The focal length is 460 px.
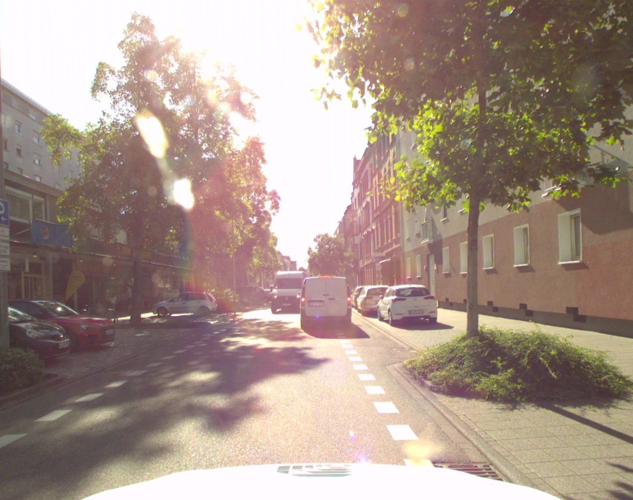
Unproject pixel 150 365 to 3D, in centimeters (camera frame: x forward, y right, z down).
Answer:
(959, -358, 247)

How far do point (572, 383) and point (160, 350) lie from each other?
9.83 metres

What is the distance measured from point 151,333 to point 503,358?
13882 millimetres

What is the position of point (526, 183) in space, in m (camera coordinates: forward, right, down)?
(5.73, 2.57, -0.78)

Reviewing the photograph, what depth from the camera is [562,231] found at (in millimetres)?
13284

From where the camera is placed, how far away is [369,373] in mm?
8071

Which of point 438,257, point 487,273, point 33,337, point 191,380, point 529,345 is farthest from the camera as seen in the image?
point 438,257

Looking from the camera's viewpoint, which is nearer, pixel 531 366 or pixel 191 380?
pixel 531 366

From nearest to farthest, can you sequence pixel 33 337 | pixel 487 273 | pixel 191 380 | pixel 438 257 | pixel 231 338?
pixel 191 380, pixel 33 337, pixel 231 338, pixel 487 273, pixel 438 257

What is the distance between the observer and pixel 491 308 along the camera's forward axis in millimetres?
18622

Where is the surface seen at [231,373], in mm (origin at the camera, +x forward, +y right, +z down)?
(8200, -1571, 2254)

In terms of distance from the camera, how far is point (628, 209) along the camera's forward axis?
10476 millimetres

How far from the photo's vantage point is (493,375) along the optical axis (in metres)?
5.97

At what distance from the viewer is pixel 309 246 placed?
5648 centimetres

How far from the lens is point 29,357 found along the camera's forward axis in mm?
7572

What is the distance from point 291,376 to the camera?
25.6 feet

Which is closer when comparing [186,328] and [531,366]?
[531,366]

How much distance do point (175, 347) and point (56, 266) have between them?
57.3ft

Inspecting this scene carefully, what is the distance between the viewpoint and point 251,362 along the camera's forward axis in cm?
930

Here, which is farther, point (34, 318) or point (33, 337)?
point (34, 318)

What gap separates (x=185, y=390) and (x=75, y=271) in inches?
929

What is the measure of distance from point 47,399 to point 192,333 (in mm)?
10249

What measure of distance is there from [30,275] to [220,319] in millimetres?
9963
